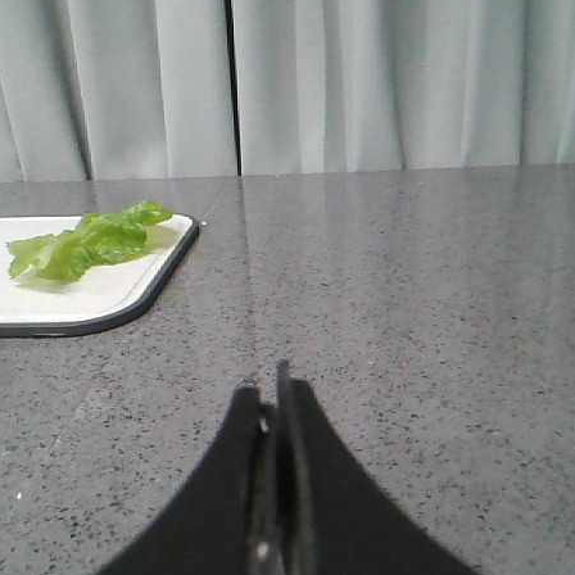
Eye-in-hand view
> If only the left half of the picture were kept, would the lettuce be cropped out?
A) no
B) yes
A)
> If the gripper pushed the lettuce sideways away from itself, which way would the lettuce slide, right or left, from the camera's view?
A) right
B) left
B)
